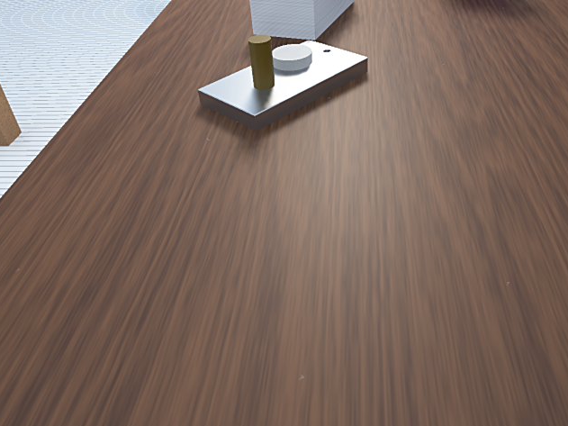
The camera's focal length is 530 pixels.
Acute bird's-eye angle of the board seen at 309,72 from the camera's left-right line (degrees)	44
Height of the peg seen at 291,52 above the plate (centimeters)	0.8
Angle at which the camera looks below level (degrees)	39
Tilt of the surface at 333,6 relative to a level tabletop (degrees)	90
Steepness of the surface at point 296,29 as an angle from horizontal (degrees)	90
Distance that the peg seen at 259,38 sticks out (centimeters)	3.3
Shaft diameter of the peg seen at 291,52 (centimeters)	3.0
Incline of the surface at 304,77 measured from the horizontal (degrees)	0
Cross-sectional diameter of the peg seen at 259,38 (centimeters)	1.5
